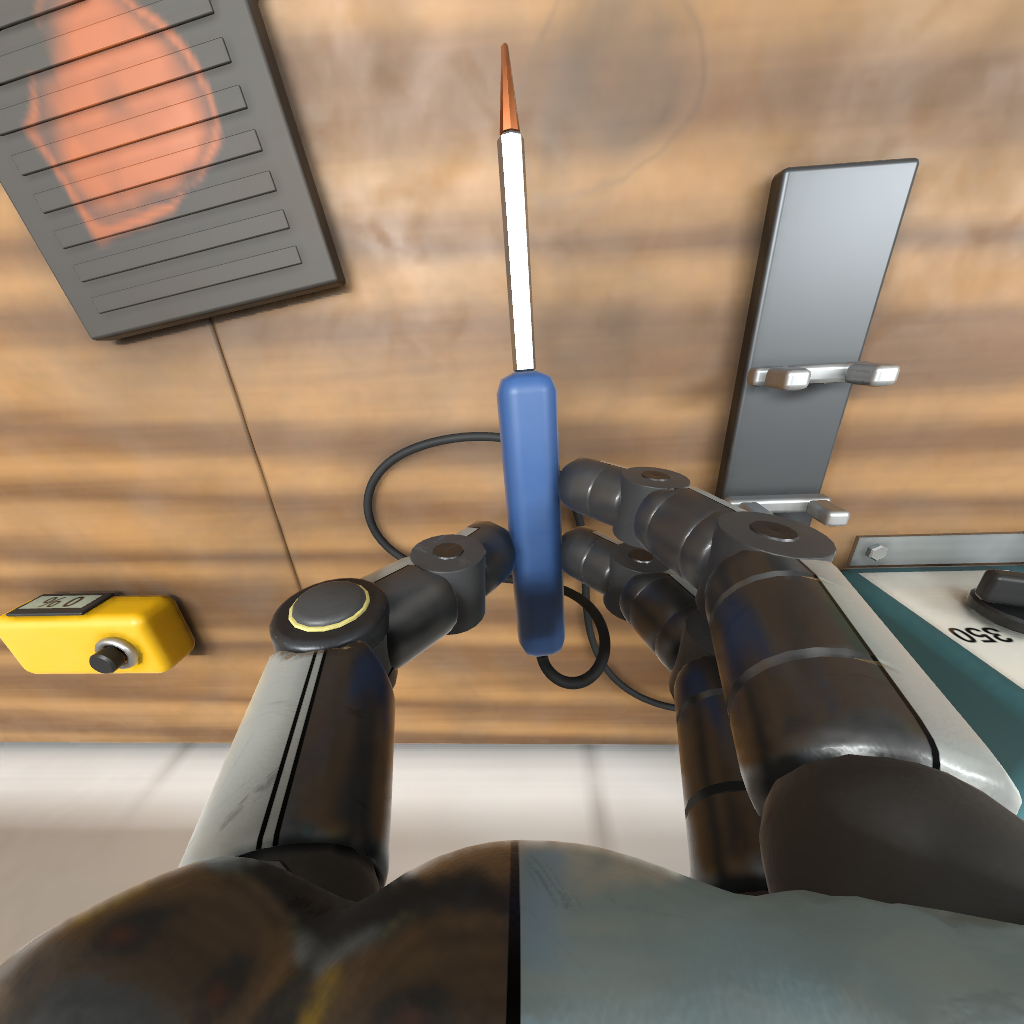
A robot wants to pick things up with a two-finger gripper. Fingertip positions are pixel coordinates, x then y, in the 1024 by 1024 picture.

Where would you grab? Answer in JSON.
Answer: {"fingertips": [[759, 406], [772, 342]]}

